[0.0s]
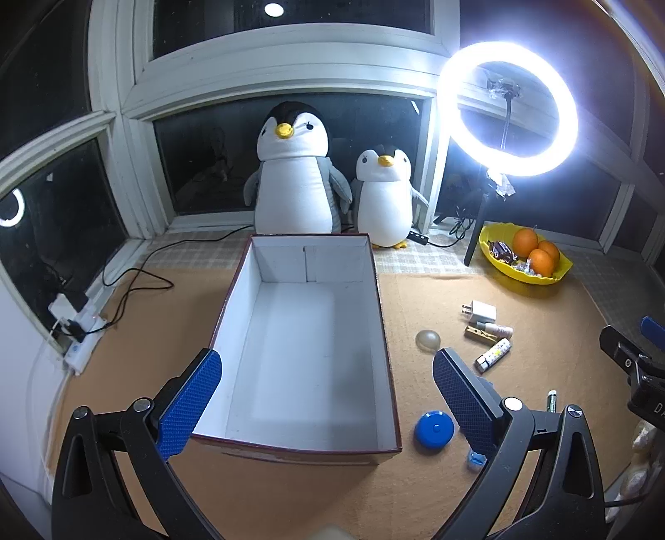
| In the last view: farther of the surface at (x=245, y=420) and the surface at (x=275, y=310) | The surface at (x=275, y=310) |
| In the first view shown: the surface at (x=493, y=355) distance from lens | 32.4 cm |
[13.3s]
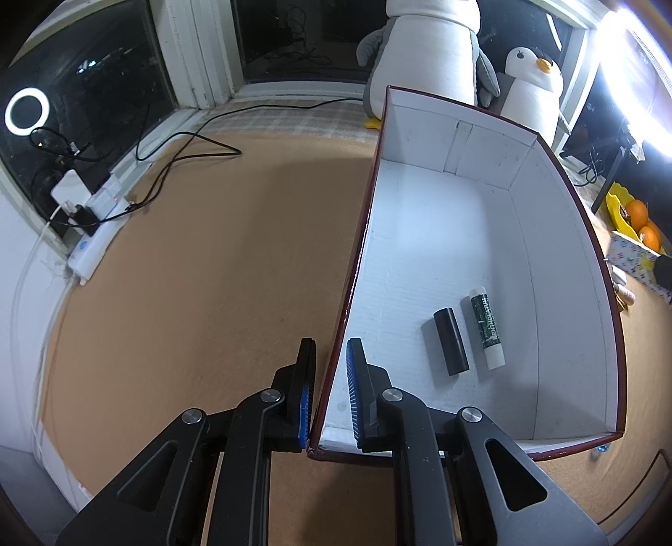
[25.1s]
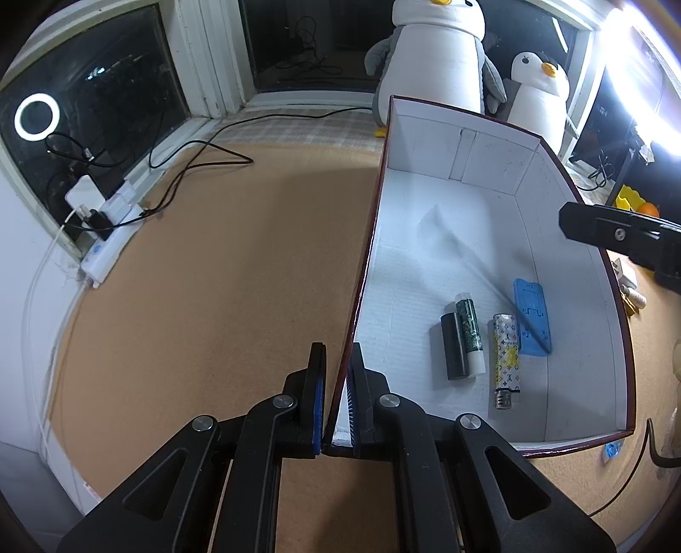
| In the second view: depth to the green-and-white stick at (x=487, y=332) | 17.9 cm |
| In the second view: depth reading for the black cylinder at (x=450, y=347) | 17.6 cm |
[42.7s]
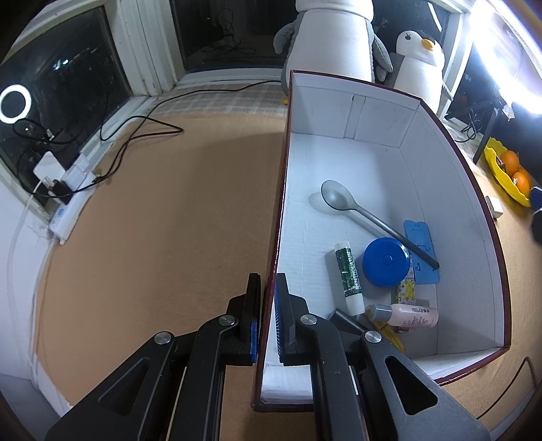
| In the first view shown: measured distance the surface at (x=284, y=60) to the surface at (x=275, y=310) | 45.4 cm |
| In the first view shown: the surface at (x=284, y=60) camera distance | 33.7 cm |
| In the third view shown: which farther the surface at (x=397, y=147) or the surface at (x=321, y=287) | The surface at (x=397, y=147) |
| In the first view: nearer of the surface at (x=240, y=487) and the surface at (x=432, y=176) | The surface at (x=240, y=487) |
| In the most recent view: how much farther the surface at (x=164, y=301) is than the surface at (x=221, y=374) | 12.3 cm |
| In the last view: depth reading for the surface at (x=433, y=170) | 19.1 cm |
